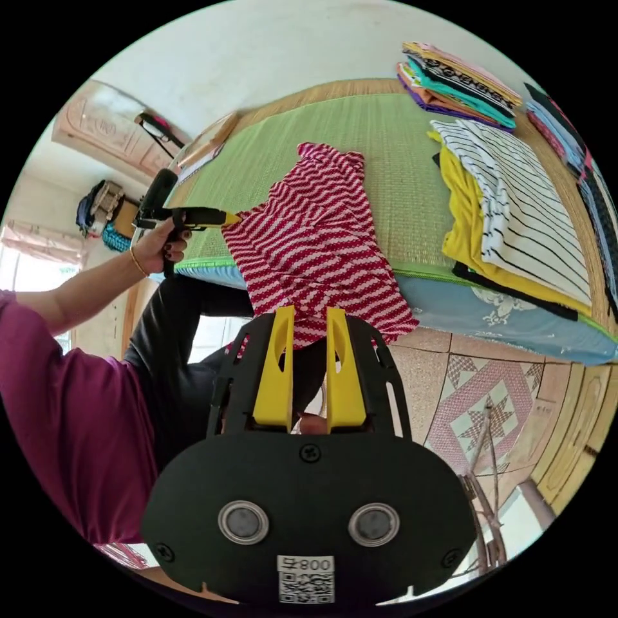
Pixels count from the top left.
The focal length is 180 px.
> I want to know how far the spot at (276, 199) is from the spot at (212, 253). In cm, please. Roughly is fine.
That's roughly 24 cm.
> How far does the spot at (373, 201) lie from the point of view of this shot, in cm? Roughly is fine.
29 cm or so.
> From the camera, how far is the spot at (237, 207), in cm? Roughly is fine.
About 44 cm from the camera.
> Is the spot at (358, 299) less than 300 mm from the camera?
Yes.
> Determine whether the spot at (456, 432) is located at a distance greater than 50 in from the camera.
No.
